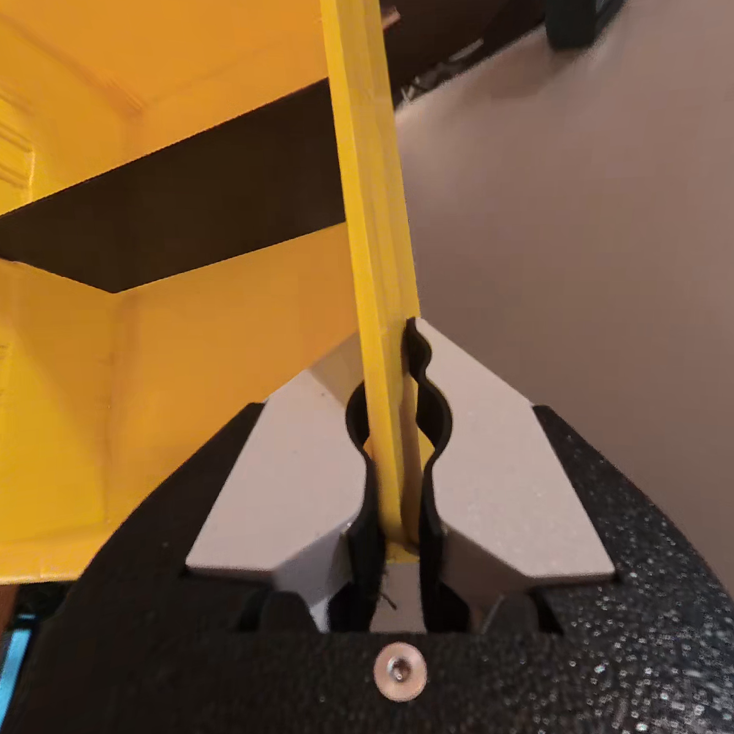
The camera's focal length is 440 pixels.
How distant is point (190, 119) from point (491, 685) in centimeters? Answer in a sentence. The direct distance between point (491, 685) and point (190, 119) works out to 31.3cm.
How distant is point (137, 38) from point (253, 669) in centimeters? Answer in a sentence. The direct distance between point (253, 669) and point (137, 38) works out to 31.8cm.
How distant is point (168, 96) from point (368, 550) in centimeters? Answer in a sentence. The direct distance between point (368, 550) and point (168, 96) works out to 31.2cm.
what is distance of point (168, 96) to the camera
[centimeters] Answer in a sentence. In this image, the depth of point (168, 96) is roughly 28.3cm.
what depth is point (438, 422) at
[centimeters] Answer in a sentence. In this image, the depth of point (438, 422) is roughly 9.6cm.
